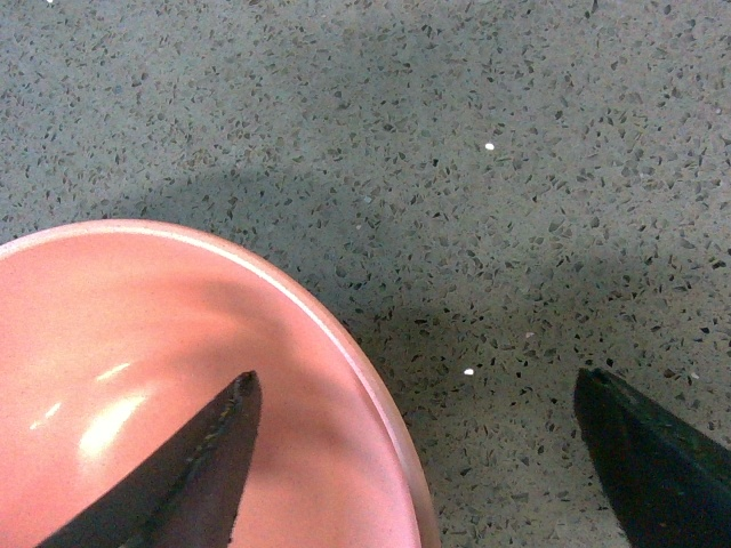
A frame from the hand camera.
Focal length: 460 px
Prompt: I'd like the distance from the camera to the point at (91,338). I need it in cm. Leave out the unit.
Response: 12.4

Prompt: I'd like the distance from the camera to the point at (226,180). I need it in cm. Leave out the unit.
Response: 15.8

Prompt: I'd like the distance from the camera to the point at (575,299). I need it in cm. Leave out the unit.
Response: 12.9

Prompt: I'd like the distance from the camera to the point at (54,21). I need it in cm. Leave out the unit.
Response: 18.9

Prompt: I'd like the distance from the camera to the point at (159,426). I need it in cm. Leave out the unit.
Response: 13.6

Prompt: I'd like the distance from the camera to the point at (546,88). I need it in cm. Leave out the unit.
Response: 14.2

